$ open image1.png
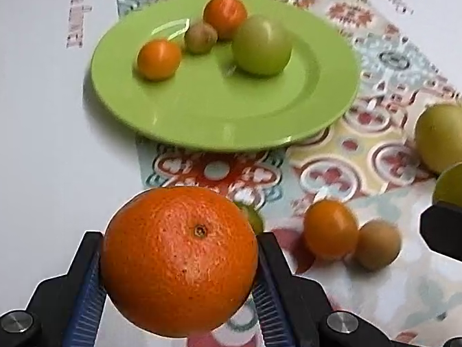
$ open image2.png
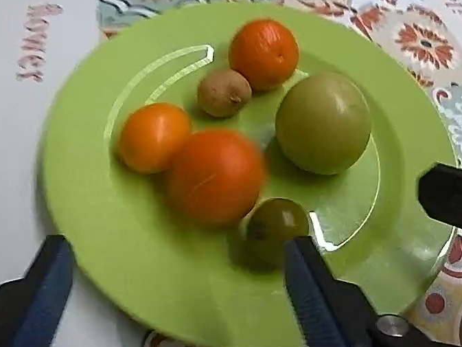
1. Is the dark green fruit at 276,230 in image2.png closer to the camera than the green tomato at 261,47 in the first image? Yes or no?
Yes
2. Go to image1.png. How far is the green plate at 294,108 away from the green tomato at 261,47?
0.055 meters
